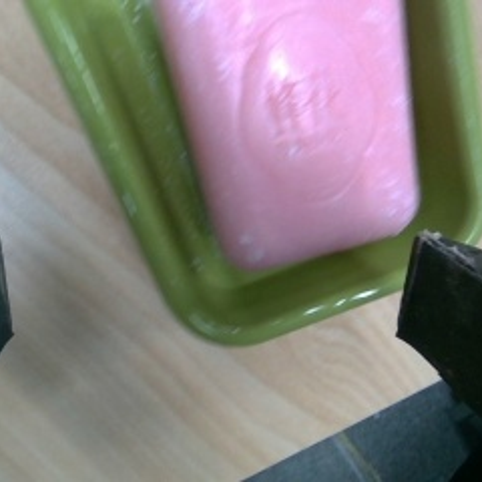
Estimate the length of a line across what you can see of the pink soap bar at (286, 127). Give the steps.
Real size ~ 5.4 cm
Edge pixels: (190, 136), (412, 117)
Size in pixels = sqrt((412 - 190)**2 + (136 - 117)**2) = 223 px
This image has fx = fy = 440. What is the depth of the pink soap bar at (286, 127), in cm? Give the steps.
Distance from the camera = focal length * real size / size in pixels = 440 * 5.4 / 223 = 10.7 cm
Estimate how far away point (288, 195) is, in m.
0.105
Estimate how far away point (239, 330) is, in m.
0.131
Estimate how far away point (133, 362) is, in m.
0.170
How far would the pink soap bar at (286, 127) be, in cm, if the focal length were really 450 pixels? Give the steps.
Distance from the camera = focal length * real size / size in pixels = 450 * 5.4 / 223 = 10.9 cm
